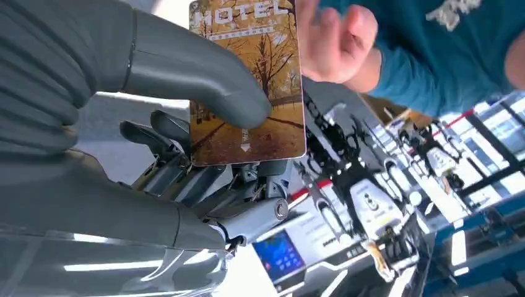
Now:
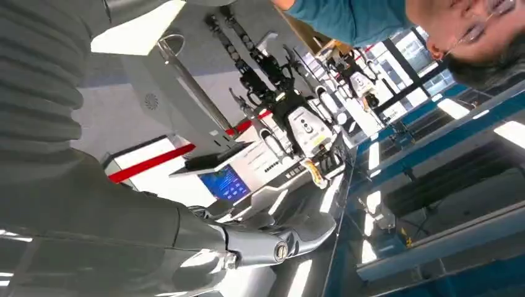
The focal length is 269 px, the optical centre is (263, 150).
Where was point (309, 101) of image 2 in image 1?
[377, 175]
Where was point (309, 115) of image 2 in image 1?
[375, 190]
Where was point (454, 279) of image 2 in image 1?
out of view
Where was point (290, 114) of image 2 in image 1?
[353, 187]
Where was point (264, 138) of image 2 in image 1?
[321, 209]
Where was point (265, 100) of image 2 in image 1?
[326, 169]
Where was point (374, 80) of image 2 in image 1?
[457, 159]
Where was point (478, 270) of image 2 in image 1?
out of view
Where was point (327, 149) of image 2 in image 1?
[396, 232]
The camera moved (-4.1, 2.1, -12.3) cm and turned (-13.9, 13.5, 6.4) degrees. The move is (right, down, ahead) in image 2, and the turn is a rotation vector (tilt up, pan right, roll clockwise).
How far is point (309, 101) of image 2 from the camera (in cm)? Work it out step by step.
Same point in image 1: (377, 175)
Lens distortion: small
With the camera's turn undone = (377, 175) rotated by (13.9, -13.5, -6.4) degrees = (307, 101)
Parallax in x = 307 - 309 = -2 px, too small to triangulate
Depth ≈ 225.5 cm
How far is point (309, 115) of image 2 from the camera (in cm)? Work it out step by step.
Same point in image 1: (375, 190)
Lens distortion: small
With the camera's turn undone = (375, 190) rotated by (13.9, -13.5, -6.4) degrees = (306, 115)
Parallax in x = 306 - 309 = -3 px, too small to triangulate
Depth ≈ 210.4 cm
